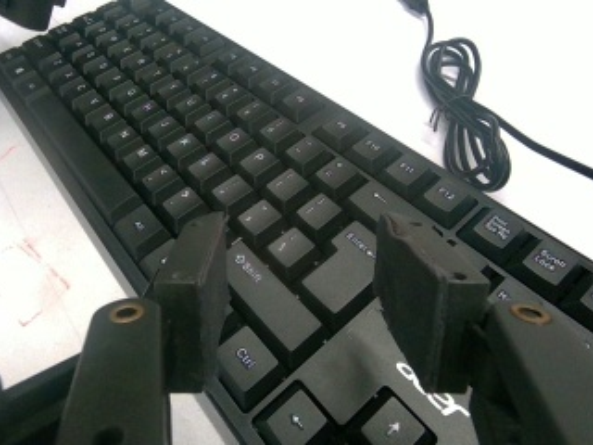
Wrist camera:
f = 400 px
pixel (71, 76) z-depth: 22.8 centimetres
camera proximity pixel (391, 186) vs the keyboard seen at (180, 102): pixel (391, 186)
pixel (112, 408)/the faint red square seen at (23, 269) farther from lens: the faint red square seen at (23, 269)
pixel (345, 353) z-depth: 13.1 centimetres
